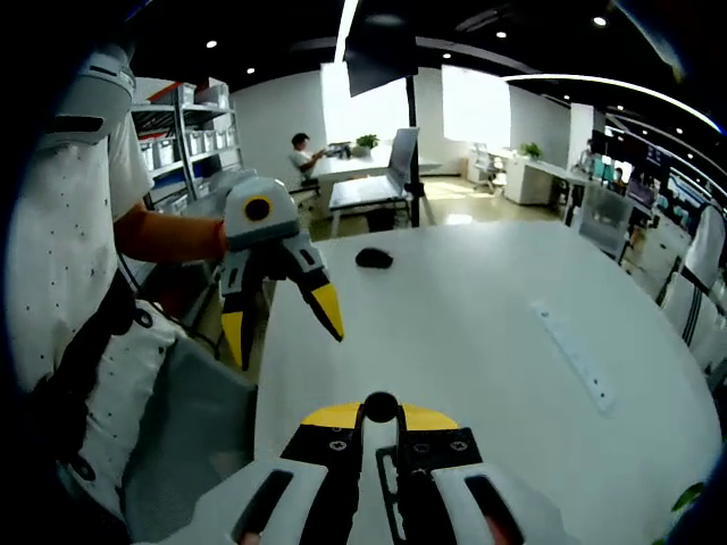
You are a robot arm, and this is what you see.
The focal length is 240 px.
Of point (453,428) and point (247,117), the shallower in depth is point (453,428).
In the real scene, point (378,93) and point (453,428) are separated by 459.1 centimeters, point to point.
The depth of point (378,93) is 311.5 centimeters.
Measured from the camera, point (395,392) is 35.1 centimeters away.
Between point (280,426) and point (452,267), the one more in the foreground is point (280,426).
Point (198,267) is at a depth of 155.7 centimeters.
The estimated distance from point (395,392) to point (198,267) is 192.2 centimeters.
